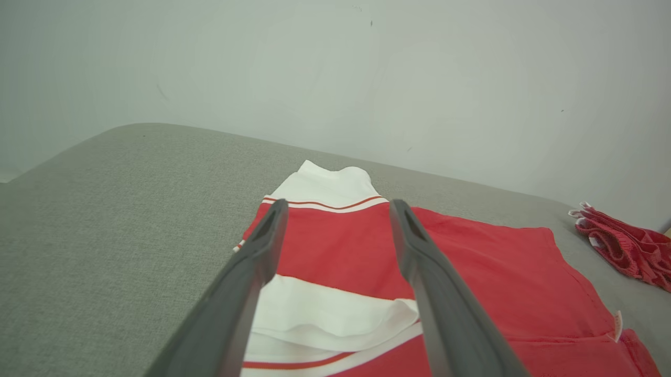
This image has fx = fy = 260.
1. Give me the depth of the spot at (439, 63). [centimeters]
55.0 centimetres from the camera.
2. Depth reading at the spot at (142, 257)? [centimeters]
I'd estimate 20.9 centimetres.
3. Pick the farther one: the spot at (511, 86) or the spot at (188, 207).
The spot at (511, 86) is further.
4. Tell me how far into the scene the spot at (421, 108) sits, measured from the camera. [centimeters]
Close to 59.5 centimetres.
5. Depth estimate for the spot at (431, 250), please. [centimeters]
The depth is 7.8 centimetres.
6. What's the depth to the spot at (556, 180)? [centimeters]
Approximately 74.5 centimetres.
